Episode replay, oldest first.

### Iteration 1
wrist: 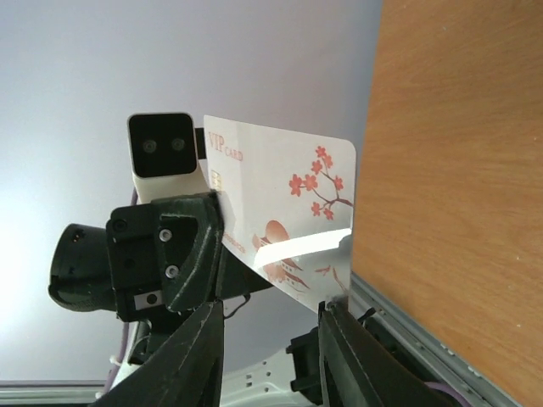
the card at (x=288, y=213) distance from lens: 10.2cm
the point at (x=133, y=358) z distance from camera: 31.1cm
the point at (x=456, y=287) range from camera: 38.1cm
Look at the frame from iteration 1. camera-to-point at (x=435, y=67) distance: 45.2cm
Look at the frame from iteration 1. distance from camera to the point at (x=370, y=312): 52.8cm

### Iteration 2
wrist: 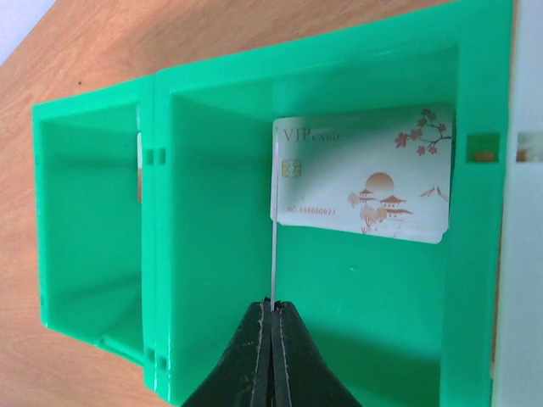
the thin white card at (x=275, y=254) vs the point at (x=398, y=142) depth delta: 4.8cm
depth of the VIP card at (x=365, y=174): 15.3cm
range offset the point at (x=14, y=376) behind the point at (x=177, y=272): 31.7cm

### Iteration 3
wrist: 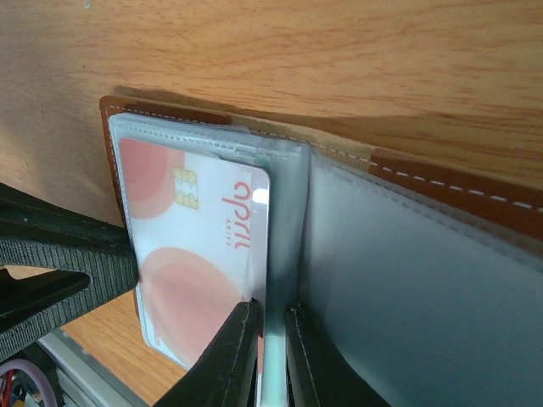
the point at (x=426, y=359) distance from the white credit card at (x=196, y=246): 6.5cm
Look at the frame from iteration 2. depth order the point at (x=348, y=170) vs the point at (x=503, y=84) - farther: the point at (x=348, y=170)
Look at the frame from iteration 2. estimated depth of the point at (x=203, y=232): 15.0cm
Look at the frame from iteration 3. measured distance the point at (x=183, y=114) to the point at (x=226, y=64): 2.3cm
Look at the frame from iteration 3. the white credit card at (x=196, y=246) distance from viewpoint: 9.7cm
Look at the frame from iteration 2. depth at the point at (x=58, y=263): 21.3cm
